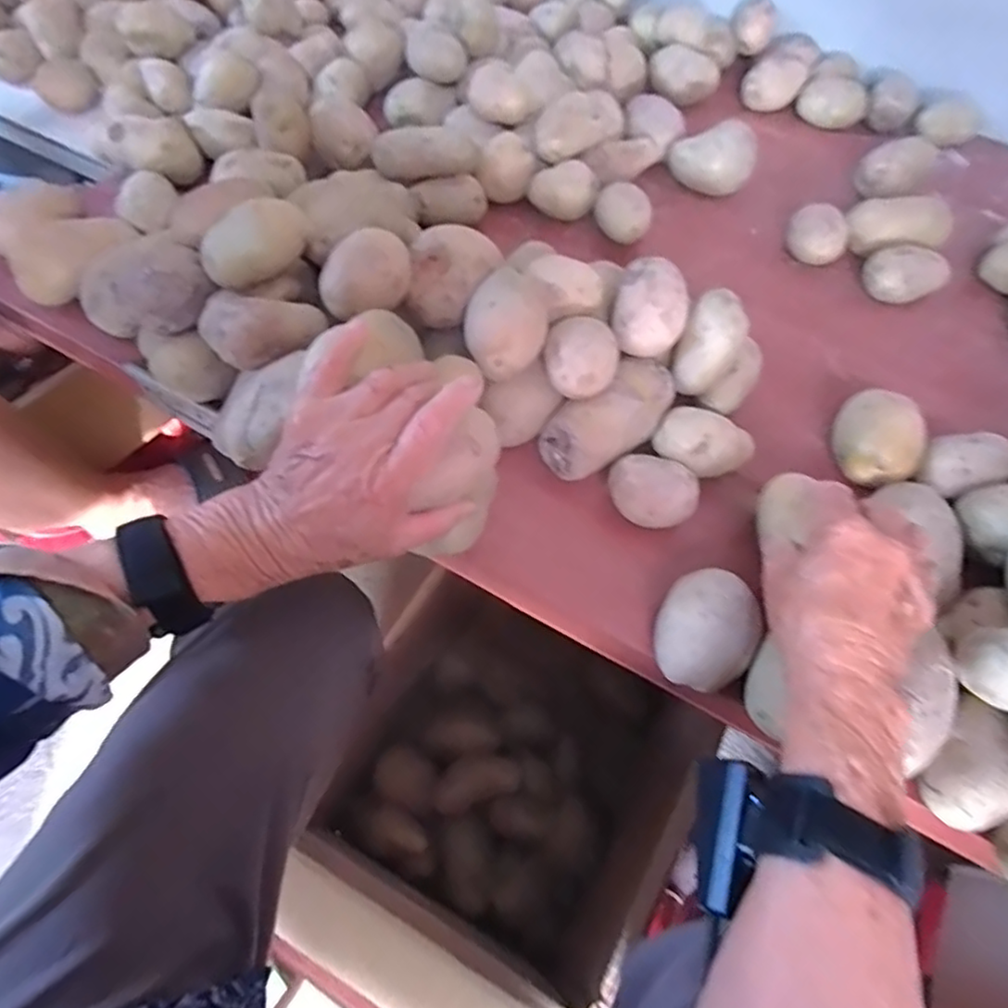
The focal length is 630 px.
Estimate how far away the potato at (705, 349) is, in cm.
46.7
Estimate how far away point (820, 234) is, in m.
0.58
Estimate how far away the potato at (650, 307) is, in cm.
45.9
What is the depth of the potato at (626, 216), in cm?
57.3
